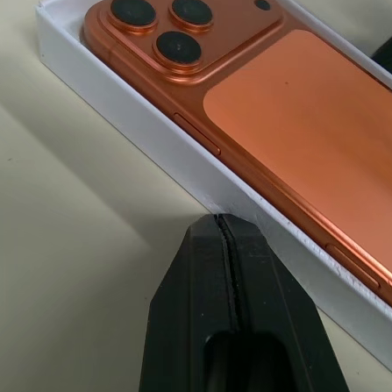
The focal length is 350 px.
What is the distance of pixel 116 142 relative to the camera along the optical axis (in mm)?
107

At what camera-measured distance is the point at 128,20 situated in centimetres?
9.6

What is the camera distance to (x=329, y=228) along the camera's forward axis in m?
0.09

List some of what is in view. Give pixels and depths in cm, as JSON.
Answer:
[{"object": "phone", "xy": [326, 132], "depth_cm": 10.4}]

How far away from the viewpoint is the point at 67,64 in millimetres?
104

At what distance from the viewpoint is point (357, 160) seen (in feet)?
0.33

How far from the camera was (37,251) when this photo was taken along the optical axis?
0.279 feet

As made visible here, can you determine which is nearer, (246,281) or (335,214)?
(246,281)

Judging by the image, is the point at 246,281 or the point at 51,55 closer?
the point at 246,281

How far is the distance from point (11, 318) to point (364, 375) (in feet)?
0.30

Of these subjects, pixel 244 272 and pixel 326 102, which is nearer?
pixel 244 272

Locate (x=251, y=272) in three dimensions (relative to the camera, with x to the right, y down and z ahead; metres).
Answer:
(0.010, 0.015, 0.066)

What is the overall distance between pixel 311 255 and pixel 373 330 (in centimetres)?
2.7

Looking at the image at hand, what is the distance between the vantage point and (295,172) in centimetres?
9.2

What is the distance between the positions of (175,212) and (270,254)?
0.04 metres

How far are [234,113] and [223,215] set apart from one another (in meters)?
0.03

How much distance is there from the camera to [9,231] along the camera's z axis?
0.280ft

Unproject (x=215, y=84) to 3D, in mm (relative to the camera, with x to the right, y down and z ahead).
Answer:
(5, -32, 99)
